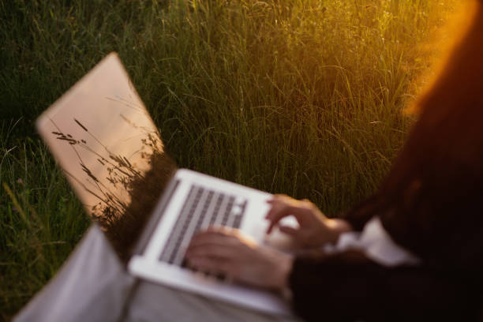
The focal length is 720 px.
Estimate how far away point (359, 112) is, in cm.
119.7
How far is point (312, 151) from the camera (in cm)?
120.2
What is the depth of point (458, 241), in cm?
68.1
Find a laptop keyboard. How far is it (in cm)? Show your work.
Pixel: (201, 218)
Endpoints: (159, 256), (234, 195)
Size in pixels = √((234 − 159)² + (256 − 195)²) = 97 px
True size ≈ 11.3 cm
Depth = focal length × true size / size in pixels = 720 × 11.3 / 97 = 83.9 cm
